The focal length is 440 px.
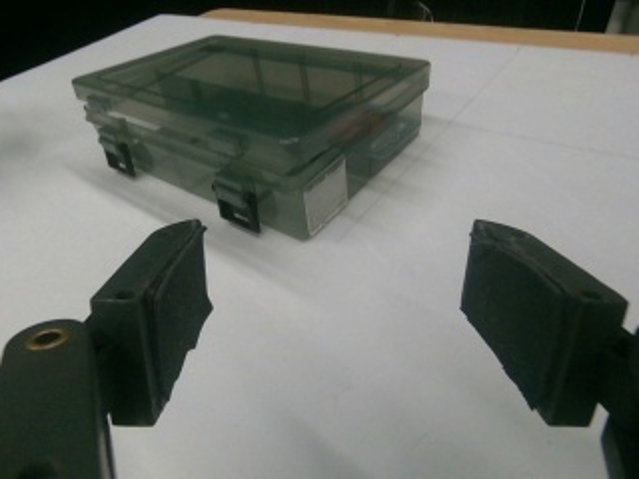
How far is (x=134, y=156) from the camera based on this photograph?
0.287m

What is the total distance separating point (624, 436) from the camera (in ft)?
0.224

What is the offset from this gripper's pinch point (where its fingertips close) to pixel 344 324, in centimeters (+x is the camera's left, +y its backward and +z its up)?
(-0.6, -7.1, -2.9)

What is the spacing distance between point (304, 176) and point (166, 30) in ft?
1.566

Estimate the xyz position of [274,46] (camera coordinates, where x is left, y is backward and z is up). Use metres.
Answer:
(0.034, -0.322, 0.144)

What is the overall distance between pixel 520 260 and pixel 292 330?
117mm

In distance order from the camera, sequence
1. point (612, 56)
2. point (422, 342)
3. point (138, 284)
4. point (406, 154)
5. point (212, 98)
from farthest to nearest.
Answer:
point (612, 56) > point (212, 98) > point (406, 154) > point (422, 342) > point (138, 284)

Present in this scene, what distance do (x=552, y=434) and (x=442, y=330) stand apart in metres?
0.050

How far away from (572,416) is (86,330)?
8.4 centimetres

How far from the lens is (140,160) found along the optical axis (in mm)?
286

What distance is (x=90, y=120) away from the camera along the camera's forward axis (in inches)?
11.39

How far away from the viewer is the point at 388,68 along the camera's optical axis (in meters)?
0.276

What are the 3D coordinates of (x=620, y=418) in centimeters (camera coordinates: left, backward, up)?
(-4.7, -7.0, -2.8)

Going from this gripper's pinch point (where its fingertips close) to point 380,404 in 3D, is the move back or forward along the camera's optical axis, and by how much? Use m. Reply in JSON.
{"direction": "forward", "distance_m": 0.044}

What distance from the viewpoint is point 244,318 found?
0.191 m

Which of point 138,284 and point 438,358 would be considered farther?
point 438,358

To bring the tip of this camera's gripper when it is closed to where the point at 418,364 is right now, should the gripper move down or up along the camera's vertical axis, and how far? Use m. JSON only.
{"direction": "down", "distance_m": 0.041}

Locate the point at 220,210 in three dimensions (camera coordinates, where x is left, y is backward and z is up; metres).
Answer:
(0.054, -0.235, 0.016)

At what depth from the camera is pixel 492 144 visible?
0.272 metres

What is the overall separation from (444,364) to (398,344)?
1.9cm

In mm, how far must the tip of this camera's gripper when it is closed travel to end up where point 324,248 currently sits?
107

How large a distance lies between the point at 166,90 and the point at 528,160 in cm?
25.0

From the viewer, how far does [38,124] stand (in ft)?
1.249

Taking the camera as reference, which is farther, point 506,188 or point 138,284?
point 506,188

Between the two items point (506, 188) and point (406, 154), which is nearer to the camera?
point (506, 188)

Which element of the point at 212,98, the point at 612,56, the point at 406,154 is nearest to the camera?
the point at 406,154

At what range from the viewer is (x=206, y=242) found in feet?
0.763
